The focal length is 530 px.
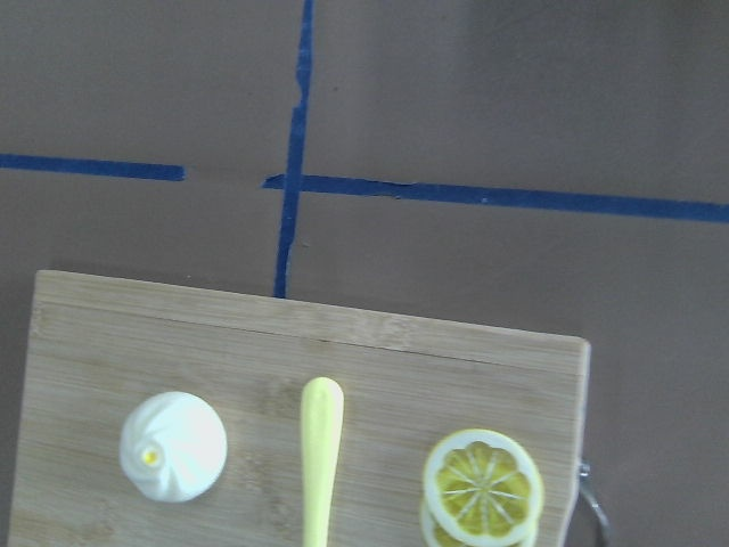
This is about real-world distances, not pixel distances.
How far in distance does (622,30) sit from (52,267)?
1.230 ft

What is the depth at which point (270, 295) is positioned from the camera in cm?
31.9

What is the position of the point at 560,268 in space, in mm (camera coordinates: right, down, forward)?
(106, -2, 286)

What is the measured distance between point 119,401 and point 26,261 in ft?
0.40

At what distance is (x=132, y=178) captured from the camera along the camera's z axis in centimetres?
34.0

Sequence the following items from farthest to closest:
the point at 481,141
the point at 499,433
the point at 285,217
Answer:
the point at 285,217, the point at 481,141, the point at 499,433

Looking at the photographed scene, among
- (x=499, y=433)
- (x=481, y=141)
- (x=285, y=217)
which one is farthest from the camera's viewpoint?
(x=285, y=217)

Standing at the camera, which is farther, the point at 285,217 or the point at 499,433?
the point at 285,217

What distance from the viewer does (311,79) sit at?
31.7 centimetres

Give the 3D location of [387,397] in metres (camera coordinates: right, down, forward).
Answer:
(0.012, 0.068, 0.285)

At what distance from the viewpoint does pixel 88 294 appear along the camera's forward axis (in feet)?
1.07

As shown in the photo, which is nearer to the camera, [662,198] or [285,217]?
[662,198]

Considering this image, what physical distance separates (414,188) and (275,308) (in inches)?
4.14

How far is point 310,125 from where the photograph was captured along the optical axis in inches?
12.46

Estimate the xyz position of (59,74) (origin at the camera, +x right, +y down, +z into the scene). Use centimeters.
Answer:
(-20.6, -13.3, 35.3)

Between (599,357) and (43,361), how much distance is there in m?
0.33

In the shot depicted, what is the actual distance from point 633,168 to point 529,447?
0.515 ft

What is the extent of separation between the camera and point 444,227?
0.980 ft

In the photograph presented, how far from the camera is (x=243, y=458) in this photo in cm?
30.0

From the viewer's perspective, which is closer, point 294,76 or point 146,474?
point 146,474

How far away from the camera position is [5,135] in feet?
1.18

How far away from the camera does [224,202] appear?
0.33 meters

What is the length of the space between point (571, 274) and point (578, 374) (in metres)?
0.05
